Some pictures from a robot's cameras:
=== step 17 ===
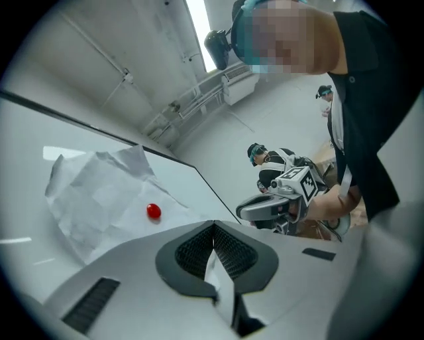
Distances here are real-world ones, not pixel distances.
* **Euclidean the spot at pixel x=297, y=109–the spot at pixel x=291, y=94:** 2 ft.
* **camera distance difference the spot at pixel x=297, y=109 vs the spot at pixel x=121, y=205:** 6 ft.
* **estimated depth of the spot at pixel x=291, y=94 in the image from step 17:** 7 ft.
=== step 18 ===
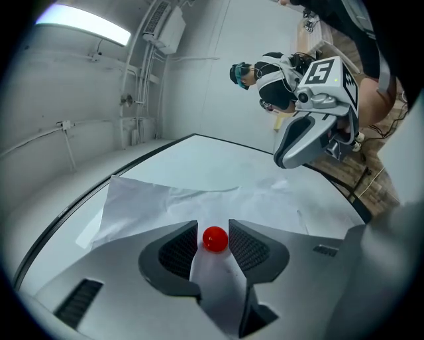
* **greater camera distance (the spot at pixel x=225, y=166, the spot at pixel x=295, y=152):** The spot at pixel x=225, y=166.
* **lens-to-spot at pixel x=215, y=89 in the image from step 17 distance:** 6 ft.
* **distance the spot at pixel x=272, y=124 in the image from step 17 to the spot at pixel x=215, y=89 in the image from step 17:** 5 ft.
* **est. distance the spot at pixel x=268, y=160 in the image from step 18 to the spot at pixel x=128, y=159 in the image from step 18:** 5 ft.
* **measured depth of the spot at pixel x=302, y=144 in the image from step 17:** 6 ft.
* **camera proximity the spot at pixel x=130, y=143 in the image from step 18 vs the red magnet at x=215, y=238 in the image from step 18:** The red magnet at x=215, y=238 in the image from step 18.
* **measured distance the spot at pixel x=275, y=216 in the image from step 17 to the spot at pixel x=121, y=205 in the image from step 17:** 1 ft.
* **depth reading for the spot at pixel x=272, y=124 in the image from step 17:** 7 ft.
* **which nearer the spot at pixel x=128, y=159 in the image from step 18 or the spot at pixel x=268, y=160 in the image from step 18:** The spot at pixel x=268, y=160 in the image from step 18.
